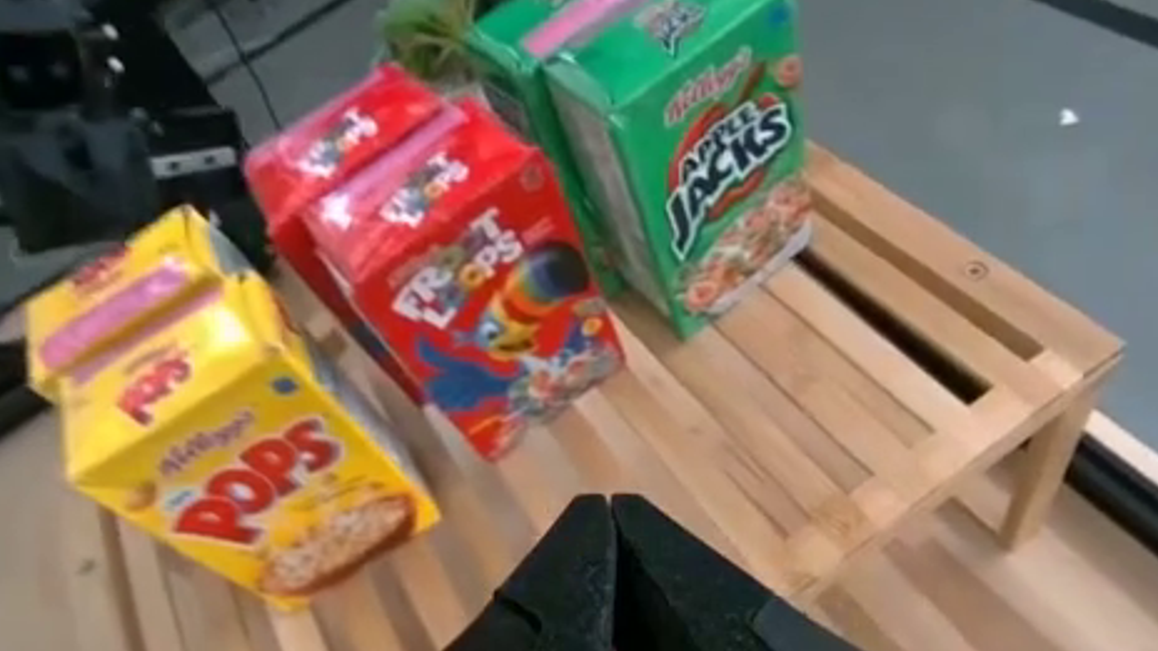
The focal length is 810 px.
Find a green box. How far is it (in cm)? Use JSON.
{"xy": [677, 83], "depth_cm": 25.0}
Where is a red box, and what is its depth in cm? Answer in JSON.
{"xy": [442, 233], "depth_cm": 24.8}
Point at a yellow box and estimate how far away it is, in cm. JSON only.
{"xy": [233, 447], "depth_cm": 25.0}
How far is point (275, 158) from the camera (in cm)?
27.8
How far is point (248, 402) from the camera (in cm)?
24.0
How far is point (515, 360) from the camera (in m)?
0.304
